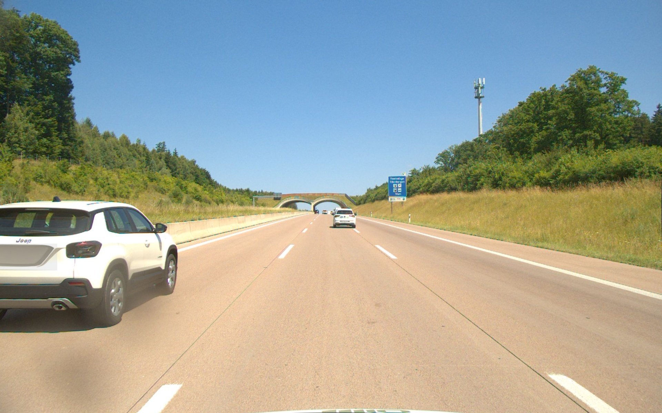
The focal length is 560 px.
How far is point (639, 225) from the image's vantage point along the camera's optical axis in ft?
73.9

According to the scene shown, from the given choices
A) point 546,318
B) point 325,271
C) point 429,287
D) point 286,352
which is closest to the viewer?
point 286,352

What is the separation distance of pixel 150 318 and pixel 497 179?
208ft

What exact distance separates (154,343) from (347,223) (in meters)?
35.0

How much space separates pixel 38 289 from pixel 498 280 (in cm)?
928

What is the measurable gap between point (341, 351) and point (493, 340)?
6.05 feet

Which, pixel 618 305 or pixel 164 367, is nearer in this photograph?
pixel 164 367

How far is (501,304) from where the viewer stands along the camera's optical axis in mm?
8944

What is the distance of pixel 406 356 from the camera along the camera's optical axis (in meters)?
5.76

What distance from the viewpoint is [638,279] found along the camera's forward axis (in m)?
12.3

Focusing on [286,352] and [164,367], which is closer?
[164,367]

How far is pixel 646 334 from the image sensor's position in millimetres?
6903

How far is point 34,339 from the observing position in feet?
17.0

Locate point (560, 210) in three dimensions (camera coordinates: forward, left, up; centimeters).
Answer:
(3321, -1336, -43)

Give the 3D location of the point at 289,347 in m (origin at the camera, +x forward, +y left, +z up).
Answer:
(6.05, 0.51, -1.49)

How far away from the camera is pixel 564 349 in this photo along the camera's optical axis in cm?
604

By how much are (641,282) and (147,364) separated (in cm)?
1057

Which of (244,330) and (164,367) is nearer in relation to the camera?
(164,367)

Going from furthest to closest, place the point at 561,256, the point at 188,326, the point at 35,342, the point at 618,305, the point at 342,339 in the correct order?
1. the point at 561,256
2. the point at 618,305
3. the point at 188,326
4. the point at 342,339
5. the point at 35,342

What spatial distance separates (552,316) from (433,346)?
8.70 ft

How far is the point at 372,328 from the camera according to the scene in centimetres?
710

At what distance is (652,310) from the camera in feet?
28.1

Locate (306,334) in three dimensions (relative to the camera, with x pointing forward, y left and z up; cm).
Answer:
(672, 36, -151)
